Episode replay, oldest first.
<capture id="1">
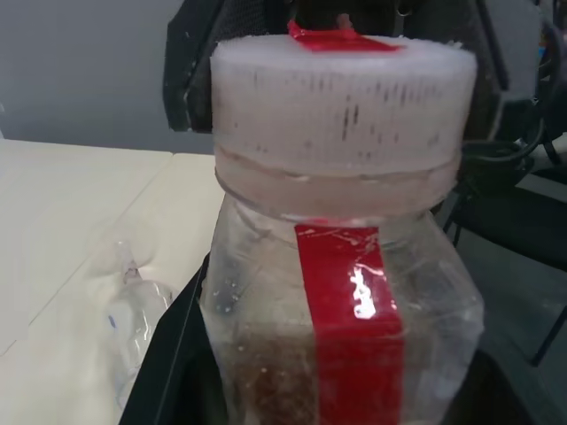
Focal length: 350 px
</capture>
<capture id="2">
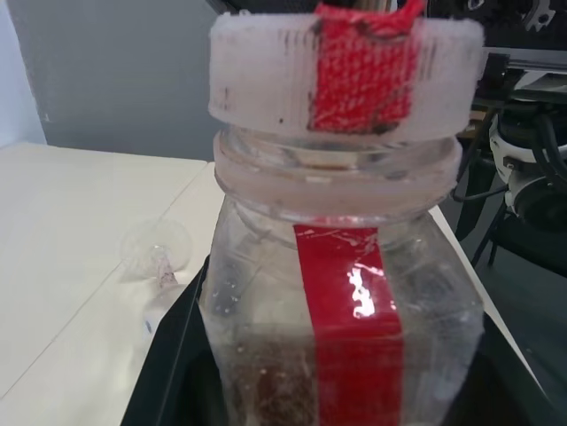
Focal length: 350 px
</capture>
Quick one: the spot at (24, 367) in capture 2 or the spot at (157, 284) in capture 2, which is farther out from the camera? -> Farther: the spot at (157, 284) in capture 2
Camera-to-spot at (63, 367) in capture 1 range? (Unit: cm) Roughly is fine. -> I'd estimate 26 centimeters.
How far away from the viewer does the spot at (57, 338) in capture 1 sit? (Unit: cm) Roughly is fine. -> Its depth is about 28 centimeters.
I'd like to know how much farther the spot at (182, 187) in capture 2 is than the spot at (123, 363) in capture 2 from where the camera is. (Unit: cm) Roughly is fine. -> Looks like 27 centimeters.
